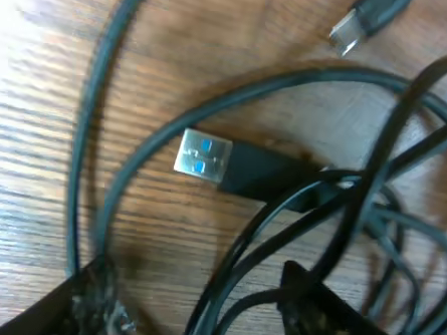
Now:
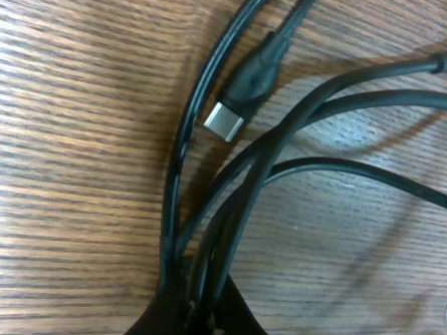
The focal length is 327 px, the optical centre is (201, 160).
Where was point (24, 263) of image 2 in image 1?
[120, 139]
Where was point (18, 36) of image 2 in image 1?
out of view
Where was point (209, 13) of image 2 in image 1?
out of view
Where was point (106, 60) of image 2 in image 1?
out of view
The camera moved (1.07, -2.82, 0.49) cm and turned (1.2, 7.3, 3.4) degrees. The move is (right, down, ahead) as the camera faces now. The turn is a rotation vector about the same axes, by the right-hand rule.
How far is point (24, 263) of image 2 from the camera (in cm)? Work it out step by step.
Same point in image 1: (120, 139)
Lens distortion: small
With the camera's turn undone = (120, 139) rotated by (-1.2, -7.3, -3.4) degrees = (73, 151)
Parallax in y = 151 − 263 = -112 px
Pixels from centre = 151 − 160 = -9 px
Depth = (focal length × move down − pixels from centre × move ahead) / parallax = (327 × (-2.82) − (-9) × 0.49) / (-112) = (-922.14 − (-4.41)) / (-112) = -917.73 / (-112) = 8.2 cm
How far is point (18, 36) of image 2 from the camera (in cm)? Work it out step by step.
Same point in image 1: out of view, so can't triangulate
Depth ≈ 6.7 cm
